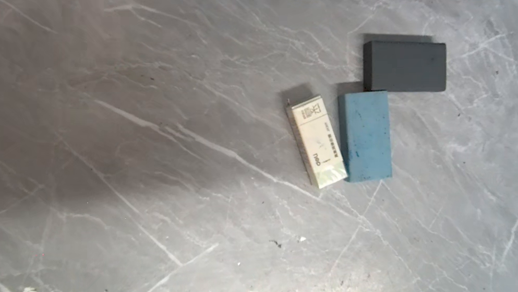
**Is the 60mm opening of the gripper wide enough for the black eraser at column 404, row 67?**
Yes.

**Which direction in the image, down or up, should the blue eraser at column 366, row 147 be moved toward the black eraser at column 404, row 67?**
Up.

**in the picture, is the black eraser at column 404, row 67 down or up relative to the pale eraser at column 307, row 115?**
Up.

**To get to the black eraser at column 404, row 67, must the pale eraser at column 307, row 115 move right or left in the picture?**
Right.

